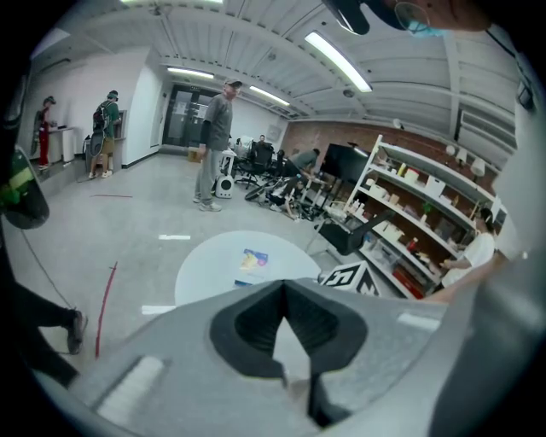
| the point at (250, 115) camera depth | 13 feet |
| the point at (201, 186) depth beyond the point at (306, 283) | 5 feet |
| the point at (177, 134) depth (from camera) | 11 feet |
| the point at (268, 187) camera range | 7 feet |
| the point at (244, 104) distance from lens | 12 feet |
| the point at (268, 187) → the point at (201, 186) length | 4 feet |
